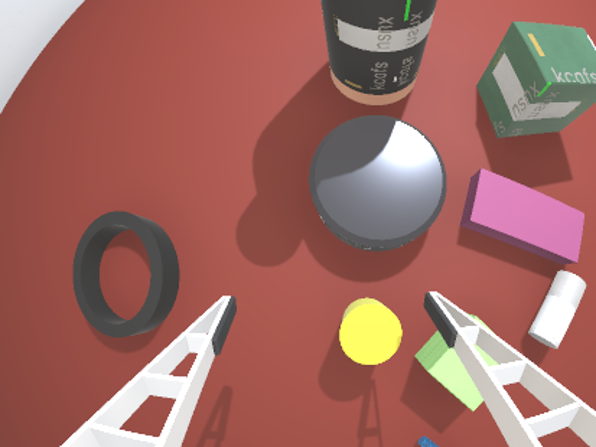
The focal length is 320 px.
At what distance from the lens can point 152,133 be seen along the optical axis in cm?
25.9

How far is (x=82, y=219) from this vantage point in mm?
259

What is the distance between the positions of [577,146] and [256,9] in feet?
1.05

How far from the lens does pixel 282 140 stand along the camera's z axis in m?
0.24

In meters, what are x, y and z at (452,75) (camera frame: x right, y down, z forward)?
(0.124, -0.122, 0.224)

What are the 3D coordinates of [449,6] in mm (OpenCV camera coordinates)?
(141, -209, 237)

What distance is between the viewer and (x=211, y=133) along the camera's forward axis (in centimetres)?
24.8

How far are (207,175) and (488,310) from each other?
0.755 ft

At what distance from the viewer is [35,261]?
0.867 ft

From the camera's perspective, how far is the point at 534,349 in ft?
0.59

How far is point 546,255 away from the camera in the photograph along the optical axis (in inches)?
7.22

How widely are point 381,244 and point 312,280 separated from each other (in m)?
0.06

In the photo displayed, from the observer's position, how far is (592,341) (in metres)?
0.17

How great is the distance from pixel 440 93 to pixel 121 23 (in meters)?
0.36

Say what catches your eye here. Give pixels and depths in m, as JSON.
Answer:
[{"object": "block", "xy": [523, 218], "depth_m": 0.178}, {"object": "can", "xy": [377, 182], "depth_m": 0.184}, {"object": "cylinder", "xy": [370, 332], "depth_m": 0.155}, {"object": "battery", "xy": [557, 309], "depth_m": 0.161}]
